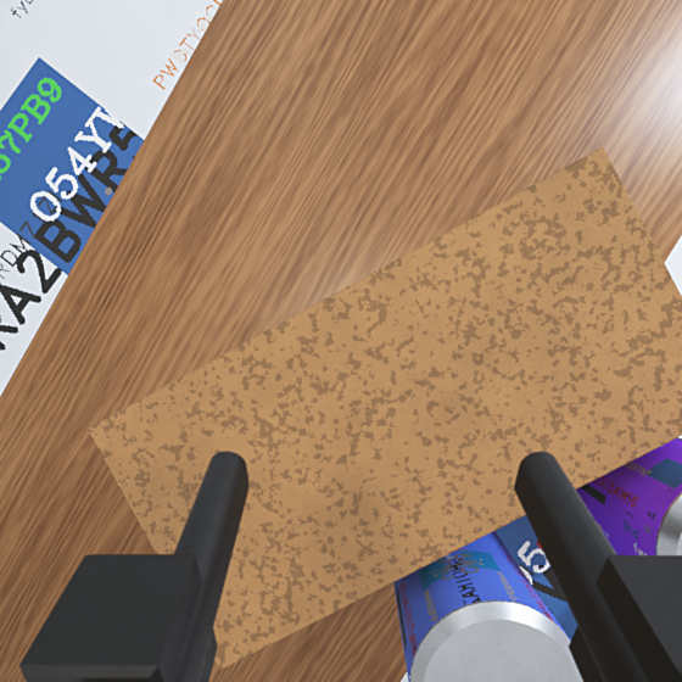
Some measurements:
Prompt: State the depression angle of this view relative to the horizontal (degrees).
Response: 87°

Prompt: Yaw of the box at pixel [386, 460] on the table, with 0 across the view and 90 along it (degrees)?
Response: 28°

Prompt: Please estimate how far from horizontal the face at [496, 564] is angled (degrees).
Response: 90°

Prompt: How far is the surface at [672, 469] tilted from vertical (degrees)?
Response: 0°

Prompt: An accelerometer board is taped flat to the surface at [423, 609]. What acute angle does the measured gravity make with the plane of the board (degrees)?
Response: 0°

